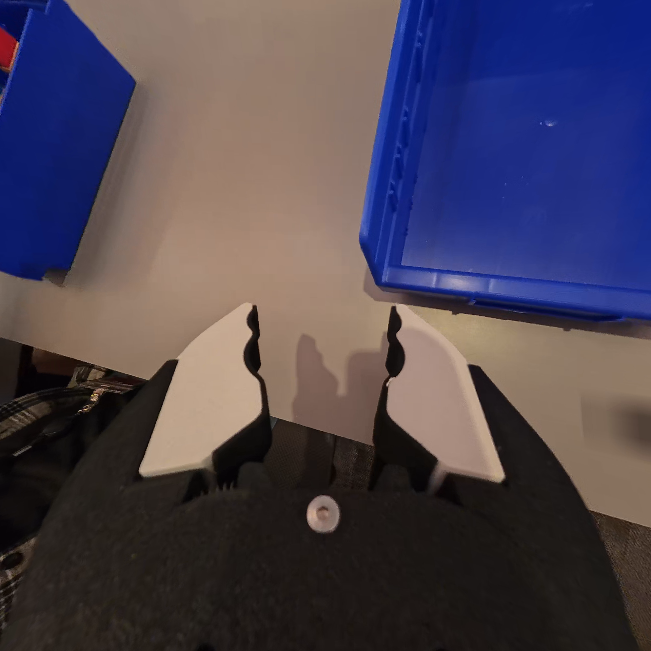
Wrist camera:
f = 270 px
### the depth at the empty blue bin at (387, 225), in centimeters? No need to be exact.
18 centimeters.

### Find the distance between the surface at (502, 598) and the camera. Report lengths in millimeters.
40 millimeters.

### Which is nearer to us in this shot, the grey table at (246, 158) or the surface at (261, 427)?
The surface at (261, 427).

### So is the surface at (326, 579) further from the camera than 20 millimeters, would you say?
Yes.

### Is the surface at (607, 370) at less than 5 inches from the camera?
No.

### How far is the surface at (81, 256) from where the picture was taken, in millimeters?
368 millimeters.

